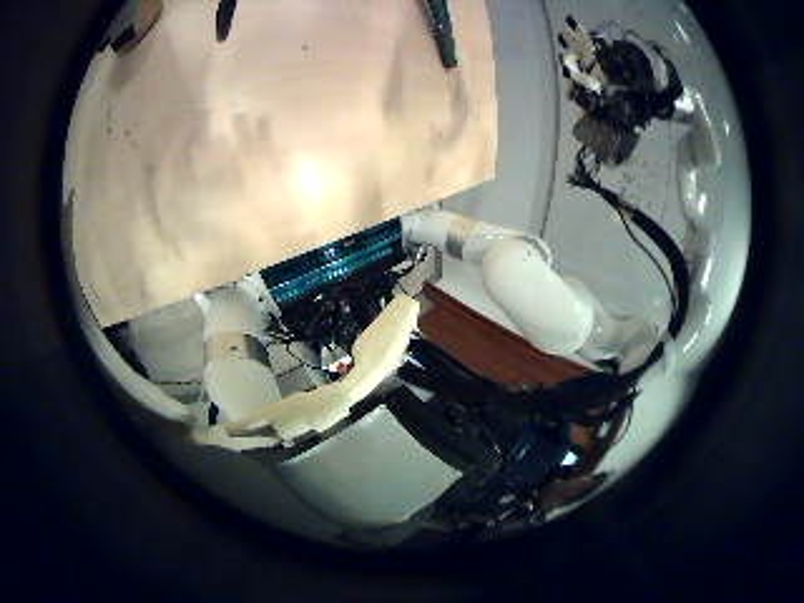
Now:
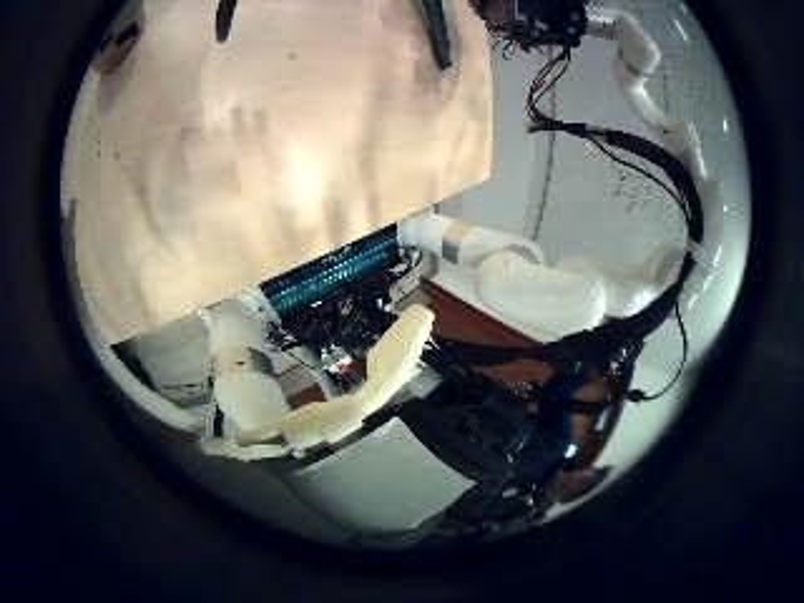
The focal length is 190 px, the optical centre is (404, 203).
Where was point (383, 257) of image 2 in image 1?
[386, 253]
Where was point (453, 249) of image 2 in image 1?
[458, 246]
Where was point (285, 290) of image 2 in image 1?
[285, 281]
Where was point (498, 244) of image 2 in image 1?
[503, 238]
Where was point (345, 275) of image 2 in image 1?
[347, 270]
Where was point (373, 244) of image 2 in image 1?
[376, 239]
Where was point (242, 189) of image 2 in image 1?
[249, 174]
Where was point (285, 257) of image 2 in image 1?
[287, 245]
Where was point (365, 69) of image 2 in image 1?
[372, 65]
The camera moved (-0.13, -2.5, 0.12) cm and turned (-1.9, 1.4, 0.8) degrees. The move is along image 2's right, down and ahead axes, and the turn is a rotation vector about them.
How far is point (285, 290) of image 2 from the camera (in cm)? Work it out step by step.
Same point in image 1: (285, 281)
Lens distortion: too large to triangulate
Depth: about 31.9 cm
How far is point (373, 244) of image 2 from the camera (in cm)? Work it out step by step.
Same point in image 1: (376, 239)
Lens distortion: small
Corrected for the turn = (376, 239) rotated by (1.9, -1.4, -0.8) degrees = (372, 233)
Shift in y = 233 - 244 = -11 px
Pixels from centre = 233 - 203 = 30 px
Depth = (focal length * move down - pixels from centre * move ahead) / shift = (190 * (-2.5) - 30 * 0.12) / (-11) = (-475 - 3.6) / (-11) = -478.6 / (-11) = 43.5 cm
